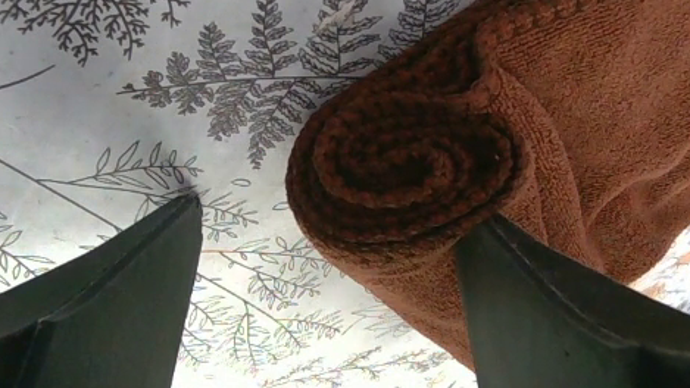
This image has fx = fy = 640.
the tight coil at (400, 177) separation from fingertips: 2.7 centimetres
